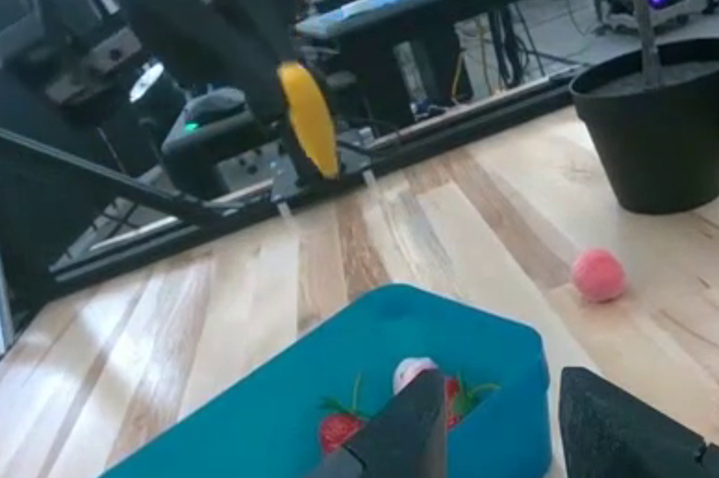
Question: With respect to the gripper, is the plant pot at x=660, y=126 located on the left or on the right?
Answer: right

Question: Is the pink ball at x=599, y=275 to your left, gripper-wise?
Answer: nope

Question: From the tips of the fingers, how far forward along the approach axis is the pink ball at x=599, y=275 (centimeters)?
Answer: 25.8

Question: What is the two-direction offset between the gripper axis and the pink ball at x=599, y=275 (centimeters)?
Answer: right: 8.4; down: 7.0

